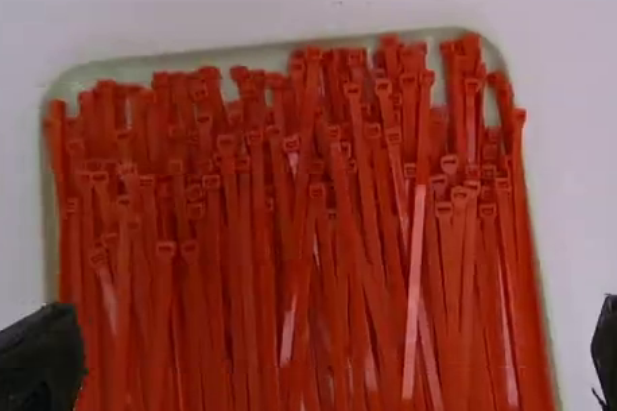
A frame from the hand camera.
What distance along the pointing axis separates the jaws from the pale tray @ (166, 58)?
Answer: About 0.214 m along the axis.
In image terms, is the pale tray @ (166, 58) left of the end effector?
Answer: yes
